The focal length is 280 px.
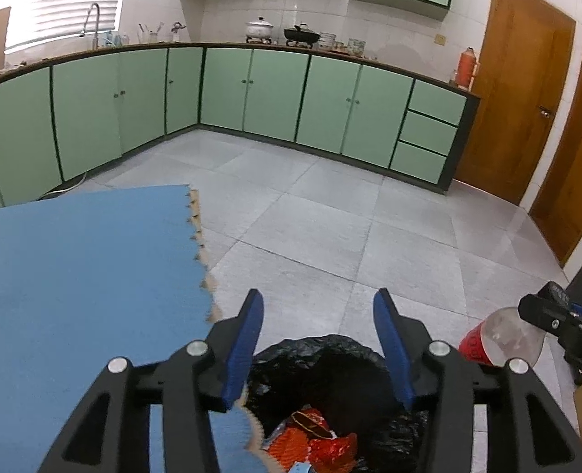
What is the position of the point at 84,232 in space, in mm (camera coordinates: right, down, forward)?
(-264, -3, 284)

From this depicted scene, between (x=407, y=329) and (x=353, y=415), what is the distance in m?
0.510

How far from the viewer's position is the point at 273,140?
209.2 cm

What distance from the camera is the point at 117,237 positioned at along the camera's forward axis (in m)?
0.284

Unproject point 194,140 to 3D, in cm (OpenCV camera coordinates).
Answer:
(-77.8, -74.5, 202.7)

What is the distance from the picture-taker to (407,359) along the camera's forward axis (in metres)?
0.075

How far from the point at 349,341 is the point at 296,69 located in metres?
1.855

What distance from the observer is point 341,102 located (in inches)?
68.29

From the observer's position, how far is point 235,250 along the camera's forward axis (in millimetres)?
1074

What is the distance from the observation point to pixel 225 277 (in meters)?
0.955

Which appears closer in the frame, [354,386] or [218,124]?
[354,386]

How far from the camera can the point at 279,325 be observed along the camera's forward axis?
0.821 meters

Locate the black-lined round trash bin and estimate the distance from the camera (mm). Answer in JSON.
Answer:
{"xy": [340, 390], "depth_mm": 481}

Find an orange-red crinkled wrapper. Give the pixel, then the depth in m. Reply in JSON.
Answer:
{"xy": [313, 444], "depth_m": 0.451}

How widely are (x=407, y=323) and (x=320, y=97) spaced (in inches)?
77.23

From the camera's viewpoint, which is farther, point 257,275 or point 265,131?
point 265,131

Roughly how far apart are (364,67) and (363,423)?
187.4 centimetres

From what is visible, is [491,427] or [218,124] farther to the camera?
[218,124]

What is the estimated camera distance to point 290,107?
1895 millimetres
